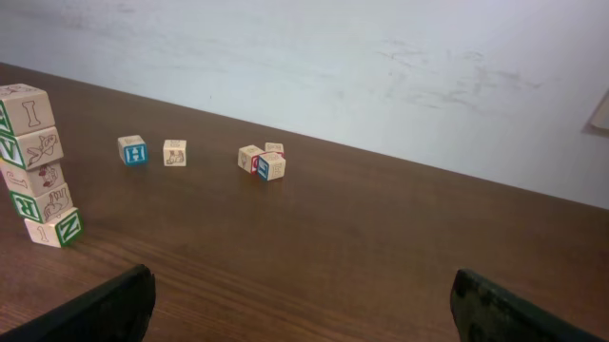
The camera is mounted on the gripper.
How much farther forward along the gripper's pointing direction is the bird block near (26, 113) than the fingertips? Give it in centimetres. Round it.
16 cm more.
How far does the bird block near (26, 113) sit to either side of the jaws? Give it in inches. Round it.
It comes to 8 in left.
